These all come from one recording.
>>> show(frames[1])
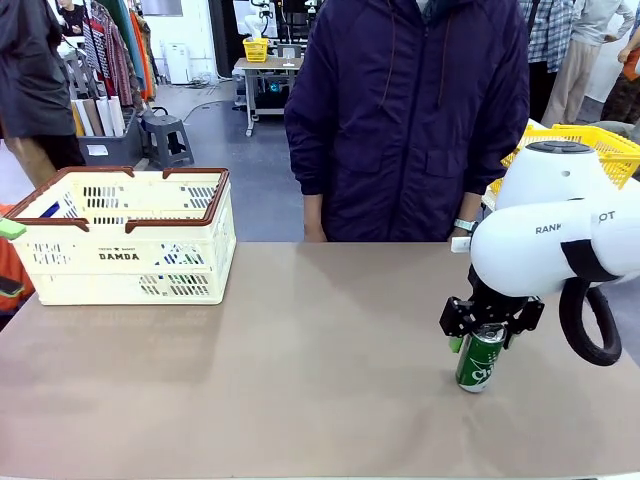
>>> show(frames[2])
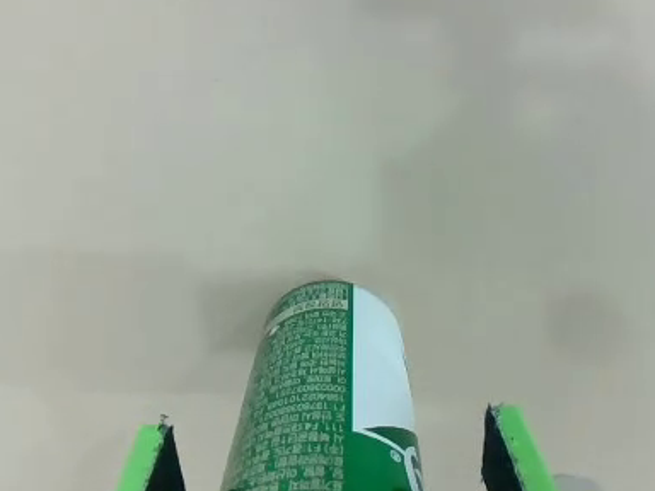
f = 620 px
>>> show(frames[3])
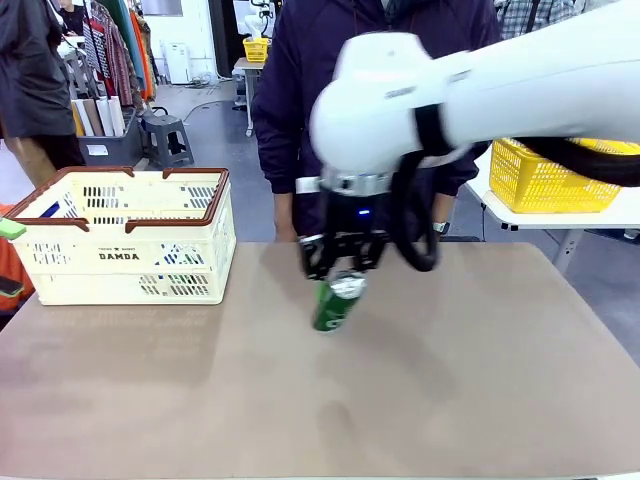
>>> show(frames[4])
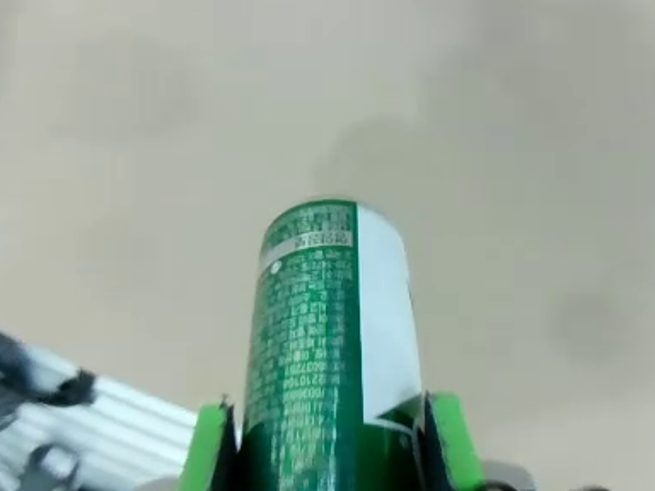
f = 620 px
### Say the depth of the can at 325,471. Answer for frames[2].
Somewhere near 0.114 metres.

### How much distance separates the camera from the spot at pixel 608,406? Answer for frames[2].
Roughly 0.238 metres.

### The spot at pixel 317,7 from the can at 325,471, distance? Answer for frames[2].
Somewhere around 0.142 metres.

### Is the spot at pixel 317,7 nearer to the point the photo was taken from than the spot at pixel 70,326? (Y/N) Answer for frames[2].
Y

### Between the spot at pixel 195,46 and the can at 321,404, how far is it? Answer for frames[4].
approx 0.225 metres

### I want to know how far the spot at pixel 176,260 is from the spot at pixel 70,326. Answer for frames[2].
The distance is about 0.055 metres.

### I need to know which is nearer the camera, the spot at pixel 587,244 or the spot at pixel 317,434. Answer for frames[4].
It's the spot at pixel 317,434.

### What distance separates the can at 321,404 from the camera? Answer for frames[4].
It's roughly 0.133 metres from the lens.

